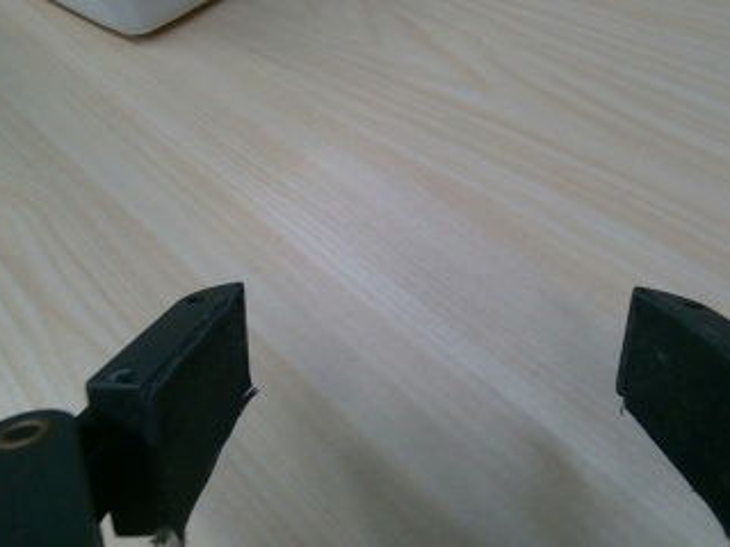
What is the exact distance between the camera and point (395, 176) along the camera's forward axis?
174 mm

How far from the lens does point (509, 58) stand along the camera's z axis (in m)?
0.21

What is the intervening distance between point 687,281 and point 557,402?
0.186ft

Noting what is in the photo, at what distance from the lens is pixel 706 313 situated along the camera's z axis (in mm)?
79

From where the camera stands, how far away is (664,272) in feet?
0.47

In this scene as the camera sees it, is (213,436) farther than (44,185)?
No

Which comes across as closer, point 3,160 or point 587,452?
point 587,452

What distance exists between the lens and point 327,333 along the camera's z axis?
0.468ft

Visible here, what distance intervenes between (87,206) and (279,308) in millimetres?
87

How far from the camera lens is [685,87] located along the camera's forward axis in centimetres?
18.8

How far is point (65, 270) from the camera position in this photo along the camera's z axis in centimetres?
16.4

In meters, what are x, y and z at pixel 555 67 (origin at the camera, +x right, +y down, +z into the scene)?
(0.079, -0.085, 0.201)

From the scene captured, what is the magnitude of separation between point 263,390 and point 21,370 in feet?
0.24

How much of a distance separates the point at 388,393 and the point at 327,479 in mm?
26

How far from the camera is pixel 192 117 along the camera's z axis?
0.20m

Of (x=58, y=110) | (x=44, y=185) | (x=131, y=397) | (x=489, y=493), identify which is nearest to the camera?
(x=131, y=397)

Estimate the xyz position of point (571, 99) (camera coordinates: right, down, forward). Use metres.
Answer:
(0.081, -0.068, 0.189)

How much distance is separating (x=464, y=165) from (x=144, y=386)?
0.452ft

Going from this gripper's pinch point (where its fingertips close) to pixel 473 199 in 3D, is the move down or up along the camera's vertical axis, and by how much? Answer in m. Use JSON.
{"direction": "up", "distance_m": 0.031}

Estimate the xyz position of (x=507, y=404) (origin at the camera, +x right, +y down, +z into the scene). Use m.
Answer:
(0.037, 0.034, 0.126)

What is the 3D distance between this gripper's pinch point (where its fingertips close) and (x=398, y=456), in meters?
0.04

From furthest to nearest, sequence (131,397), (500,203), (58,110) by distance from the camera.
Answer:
1. (58,110)
2. (500,203)
3. (131,397)

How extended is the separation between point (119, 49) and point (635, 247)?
238 mm

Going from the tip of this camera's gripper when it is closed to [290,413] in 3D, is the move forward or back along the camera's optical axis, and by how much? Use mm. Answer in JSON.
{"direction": "forward", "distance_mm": 19}

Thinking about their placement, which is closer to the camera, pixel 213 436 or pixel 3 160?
pixel 213 436

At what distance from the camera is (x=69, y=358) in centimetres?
14.6

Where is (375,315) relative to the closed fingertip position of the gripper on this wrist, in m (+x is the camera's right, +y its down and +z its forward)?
(-0.010, 0.006, 0.032)
